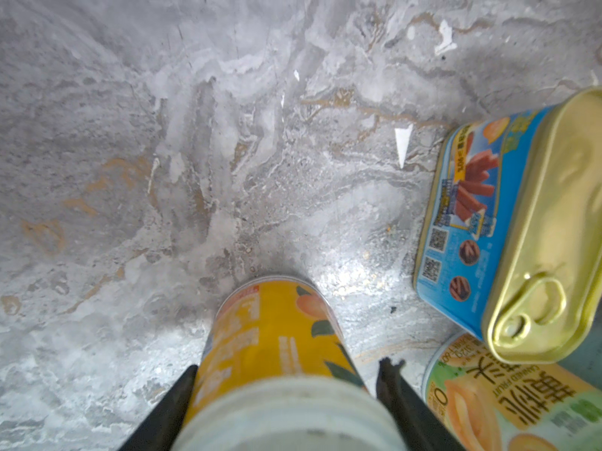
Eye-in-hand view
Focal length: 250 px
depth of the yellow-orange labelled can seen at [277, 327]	82 mm.
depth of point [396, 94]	128 mm.
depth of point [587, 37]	149 mm.
